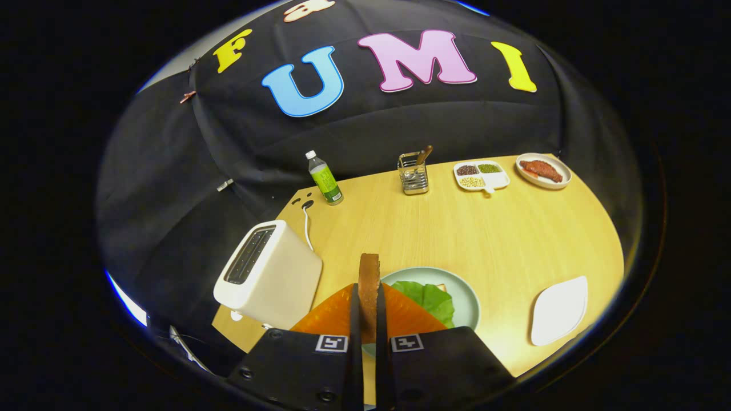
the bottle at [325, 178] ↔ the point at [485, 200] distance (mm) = 489
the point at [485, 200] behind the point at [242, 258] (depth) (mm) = 142
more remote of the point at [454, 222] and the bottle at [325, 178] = bottle at [325, 178]
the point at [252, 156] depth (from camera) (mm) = 786
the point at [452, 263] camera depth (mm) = 321
